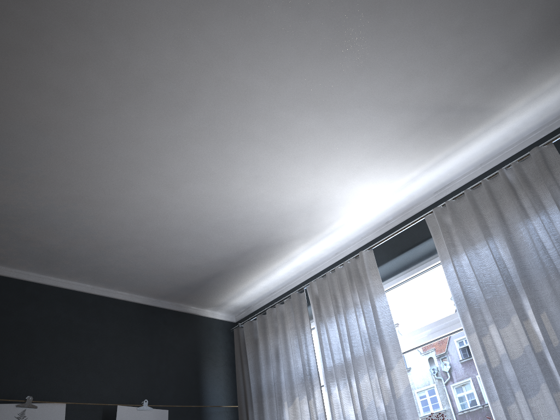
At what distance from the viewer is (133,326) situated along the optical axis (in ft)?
12.8

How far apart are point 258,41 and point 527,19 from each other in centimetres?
124

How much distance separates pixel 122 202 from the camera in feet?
9.74

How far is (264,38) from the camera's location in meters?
2.13

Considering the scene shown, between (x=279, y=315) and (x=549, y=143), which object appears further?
(x=279, y=315)

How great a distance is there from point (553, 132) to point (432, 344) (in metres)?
1.52

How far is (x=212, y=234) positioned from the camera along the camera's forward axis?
3399 millimetres

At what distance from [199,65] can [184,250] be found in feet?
5.38

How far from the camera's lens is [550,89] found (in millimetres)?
2620

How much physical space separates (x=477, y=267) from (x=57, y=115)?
7.66 feet

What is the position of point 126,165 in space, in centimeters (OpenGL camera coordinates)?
(-86, 29, -271)

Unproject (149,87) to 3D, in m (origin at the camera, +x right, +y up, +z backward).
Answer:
(-0.62, 0.61, -2.28)

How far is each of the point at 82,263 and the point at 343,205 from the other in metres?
1.92

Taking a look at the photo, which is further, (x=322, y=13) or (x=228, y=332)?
(x=228, y=332)

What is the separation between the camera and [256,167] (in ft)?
9.36

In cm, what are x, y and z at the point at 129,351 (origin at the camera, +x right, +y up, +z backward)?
(-117, -104, -376)

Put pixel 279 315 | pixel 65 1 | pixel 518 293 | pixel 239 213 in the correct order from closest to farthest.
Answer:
pixel 65 1 → pixel 518 293 → pixel 239 213 → pixel 279 315

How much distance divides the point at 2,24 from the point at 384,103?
5.83 feet

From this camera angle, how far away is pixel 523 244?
259 cm

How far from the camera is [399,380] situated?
2.89 meters

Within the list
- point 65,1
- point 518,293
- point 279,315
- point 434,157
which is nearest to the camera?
point 65,1

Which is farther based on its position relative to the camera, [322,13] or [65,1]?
[322,13]

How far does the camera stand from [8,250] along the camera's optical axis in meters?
3.25
